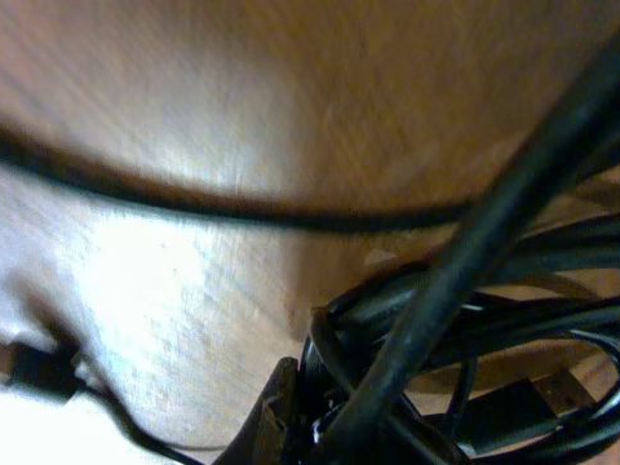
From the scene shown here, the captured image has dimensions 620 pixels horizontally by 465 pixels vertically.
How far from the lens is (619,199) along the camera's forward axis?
2.86 inches

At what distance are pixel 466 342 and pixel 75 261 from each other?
7.9 cm

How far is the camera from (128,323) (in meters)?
0.091

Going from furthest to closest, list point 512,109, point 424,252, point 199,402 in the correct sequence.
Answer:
point 199,402 > point 424,252 > point 512,109

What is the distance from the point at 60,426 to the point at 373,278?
0.346 ft

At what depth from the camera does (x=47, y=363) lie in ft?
0.310

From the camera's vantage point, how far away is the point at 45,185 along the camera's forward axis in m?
0.065

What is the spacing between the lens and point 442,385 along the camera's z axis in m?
0.119

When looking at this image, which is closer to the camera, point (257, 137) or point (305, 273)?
point (257, 137)

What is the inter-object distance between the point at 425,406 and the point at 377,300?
0.061m

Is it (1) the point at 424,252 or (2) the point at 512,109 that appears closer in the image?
(2) the point at 512,109

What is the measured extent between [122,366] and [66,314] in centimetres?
2.2

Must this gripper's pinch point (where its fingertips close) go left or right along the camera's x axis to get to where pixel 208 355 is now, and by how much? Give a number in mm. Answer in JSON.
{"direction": "left", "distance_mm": 28}

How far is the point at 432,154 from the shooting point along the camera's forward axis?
65 mm

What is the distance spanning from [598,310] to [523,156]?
47 mm

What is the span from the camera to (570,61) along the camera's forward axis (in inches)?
2.17

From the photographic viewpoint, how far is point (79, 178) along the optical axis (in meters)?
0.064

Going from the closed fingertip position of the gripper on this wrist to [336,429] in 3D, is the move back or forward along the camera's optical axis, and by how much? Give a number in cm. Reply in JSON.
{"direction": "back", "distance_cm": 3.1}

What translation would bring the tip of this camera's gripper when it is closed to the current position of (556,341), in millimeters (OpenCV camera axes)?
(62, -5, 12)

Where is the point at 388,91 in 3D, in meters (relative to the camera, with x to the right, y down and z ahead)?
(0.011, -0.019, 0.057)

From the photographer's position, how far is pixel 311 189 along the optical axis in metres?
0.068

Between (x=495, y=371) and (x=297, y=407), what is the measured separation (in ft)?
0.233

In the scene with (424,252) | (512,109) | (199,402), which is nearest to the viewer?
(512,109)

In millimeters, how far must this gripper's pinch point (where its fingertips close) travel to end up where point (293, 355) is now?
12

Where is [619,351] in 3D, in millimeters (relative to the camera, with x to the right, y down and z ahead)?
(82, 32, 106)

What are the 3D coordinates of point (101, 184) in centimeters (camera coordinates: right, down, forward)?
(-3.2, -0.7, 6.5)
